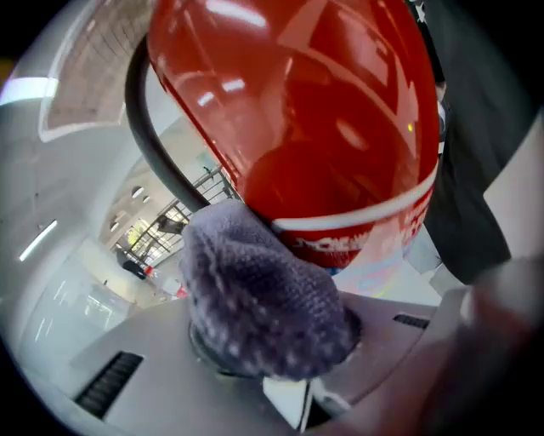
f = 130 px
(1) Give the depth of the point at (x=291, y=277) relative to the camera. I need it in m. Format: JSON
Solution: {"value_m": 0.054}
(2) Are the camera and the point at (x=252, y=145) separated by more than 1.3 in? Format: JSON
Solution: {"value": true}
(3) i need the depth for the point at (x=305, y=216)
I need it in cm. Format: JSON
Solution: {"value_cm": 6.2}
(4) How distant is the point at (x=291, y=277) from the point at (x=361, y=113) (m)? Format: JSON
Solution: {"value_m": 0.070}
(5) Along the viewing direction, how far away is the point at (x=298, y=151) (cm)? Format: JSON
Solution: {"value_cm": 4.7}
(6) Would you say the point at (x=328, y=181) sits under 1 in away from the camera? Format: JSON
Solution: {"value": false}
